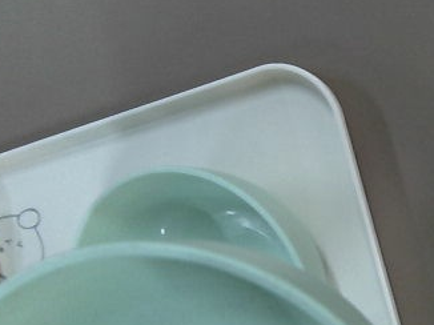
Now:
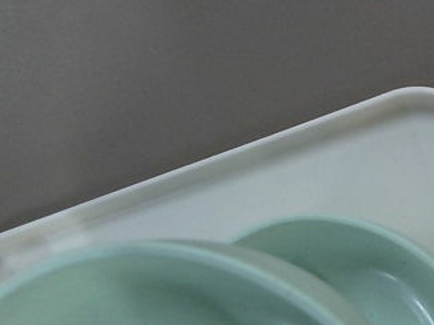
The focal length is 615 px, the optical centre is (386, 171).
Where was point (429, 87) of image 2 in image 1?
[293, 65]
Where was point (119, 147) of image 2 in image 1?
[52, 100]
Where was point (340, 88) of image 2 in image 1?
[225, 60]
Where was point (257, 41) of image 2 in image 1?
[160, 15]
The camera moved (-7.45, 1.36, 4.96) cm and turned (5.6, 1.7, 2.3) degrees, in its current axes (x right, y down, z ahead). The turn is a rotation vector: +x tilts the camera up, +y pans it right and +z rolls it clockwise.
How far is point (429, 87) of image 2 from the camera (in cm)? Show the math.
In image 1: (293, 65)
Lens distortion: small
Without the rotation = (293, 65) rotated by (-5.6, -1.7, -2.3) degrees = (272, 130)
Parallax in x = 272 - 429 = -157 px
Pixels from centre = 272 - 386 = -114 px
Depth = (focal length × move right - pixels from centre × move ahead) / parallax = (615 × (-7.45) - (-114) × 4.96) / (-157) = (-4581.75 - (-565.44)) / (-157) = -4016.31 / (-157) = 25.6 cm
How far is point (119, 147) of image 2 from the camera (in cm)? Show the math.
In image 1: (52, 100)
Lens distortion: small
Without the rotation = (52, 100) rotated by (-5.6, -1.7, -2.3) degrees = (28, 174)
Parallax in x = 28 - 119 = -91 px
Pixels from centre = 28 - 386 = -358 px
Depth = (focal length × move right - pixels from centre × move ahead) / parallax = (615 × (-7.45) - (-358) × 4.96) / (-91) = (-4581.75 - (-1775.68)) / (-91) = -2806.07 / (-91) = 30.8 cm
